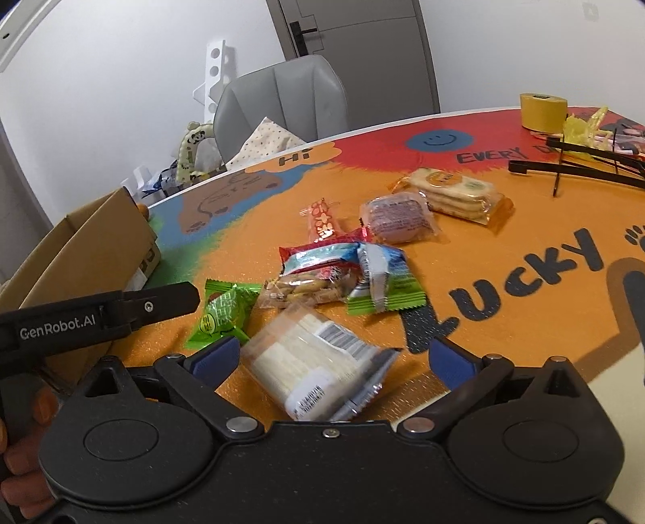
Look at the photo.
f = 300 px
Of the spot at pixel (242, 177) and the spot at pixel (405, 164), the lower depth value goes to the spot at pixel (405, 164).
The spot at pixel (174, 123) lies at roughly 1.62 m from the camera.
The image puts the spot at pixel (415, 121) at a depth of 0.46 m.
The distance from the camera to the spot at pixel (152, 78) comes out to 1.39 m.
Measured in 3D, the distance from the spot at pixel (415, 121) to the spot at pixel (123, 93) is 2.02 m.
The distance between the lens and the spot at pixel (123, 93) is 1.41 m.
